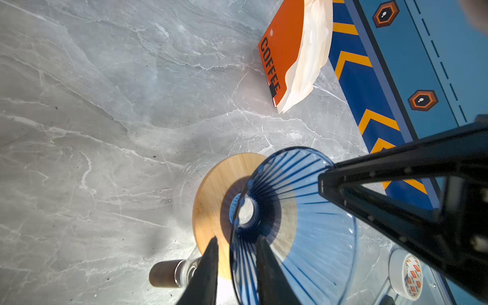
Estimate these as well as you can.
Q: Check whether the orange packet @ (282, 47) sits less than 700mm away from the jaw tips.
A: yep
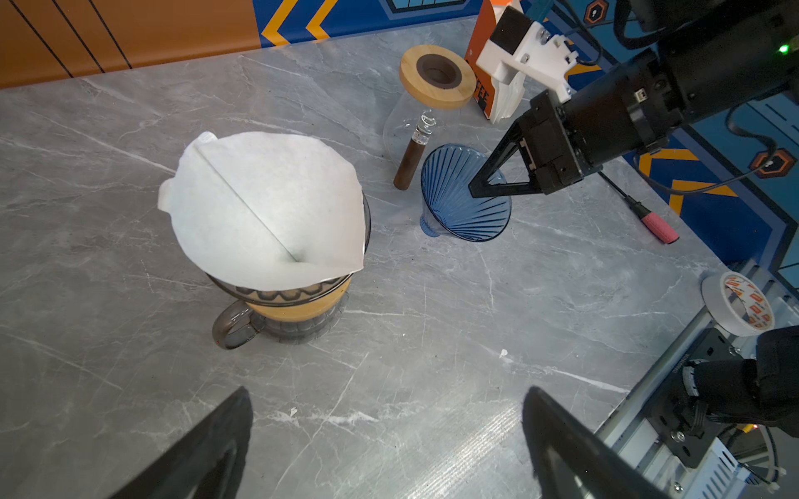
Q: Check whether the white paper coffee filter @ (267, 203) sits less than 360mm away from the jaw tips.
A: yep
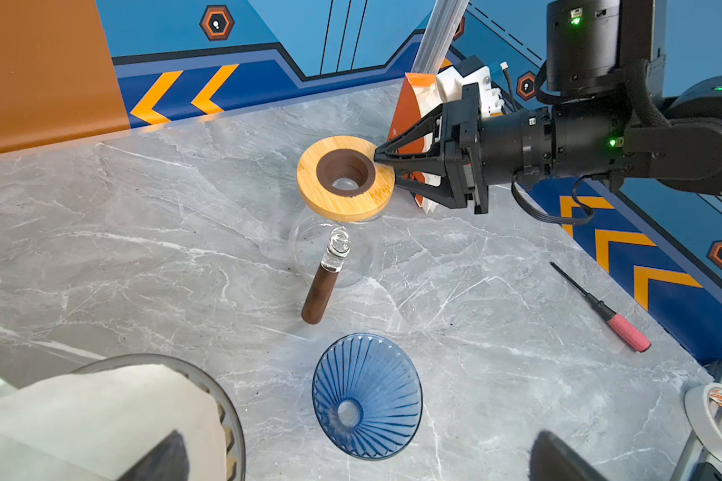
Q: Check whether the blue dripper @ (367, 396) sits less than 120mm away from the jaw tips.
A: nope
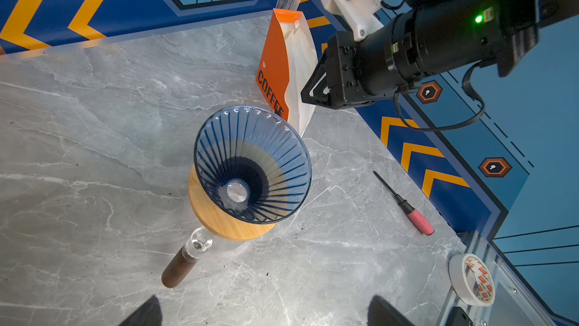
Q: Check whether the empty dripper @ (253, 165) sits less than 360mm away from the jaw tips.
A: yep
